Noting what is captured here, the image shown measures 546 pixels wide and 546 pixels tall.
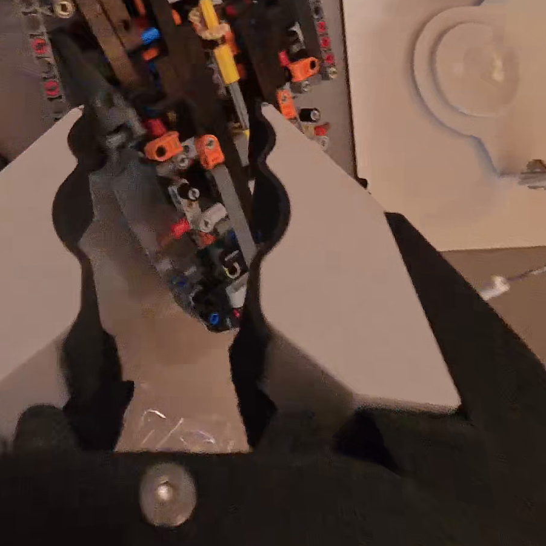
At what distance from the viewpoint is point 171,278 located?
0.225 metres

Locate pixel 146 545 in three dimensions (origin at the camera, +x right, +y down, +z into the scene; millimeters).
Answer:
(-13, 24, 52)

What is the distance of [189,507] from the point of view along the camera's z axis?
5.6 centimetres

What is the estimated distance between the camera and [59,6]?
15.2 cm

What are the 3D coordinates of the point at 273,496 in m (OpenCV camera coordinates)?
(-0.001, 0.021, 0.057)

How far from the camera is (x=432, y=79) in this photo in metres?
0.316

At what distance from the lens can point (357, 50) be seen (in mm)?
301

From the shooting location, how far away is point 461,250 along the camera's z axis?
342mm

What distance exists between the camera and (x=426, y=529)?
58mm

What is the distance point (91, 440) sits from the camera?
0.888 feet

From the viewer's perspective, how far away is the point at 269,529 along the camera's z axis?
0.055 m
